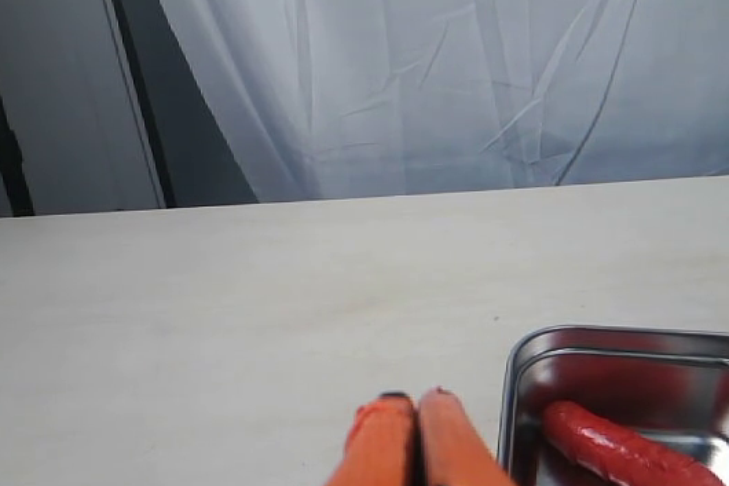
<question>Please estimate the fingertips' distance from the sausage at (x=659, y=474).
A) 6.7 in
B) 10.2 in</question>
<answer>B)</answer>
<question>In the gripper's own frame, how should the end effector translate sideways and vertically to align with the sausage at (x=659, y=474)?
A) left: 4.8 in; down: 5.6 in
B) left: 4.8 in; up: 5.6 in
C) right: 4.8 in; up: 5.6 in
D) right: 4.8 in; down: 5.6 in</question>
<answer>D)</answer>
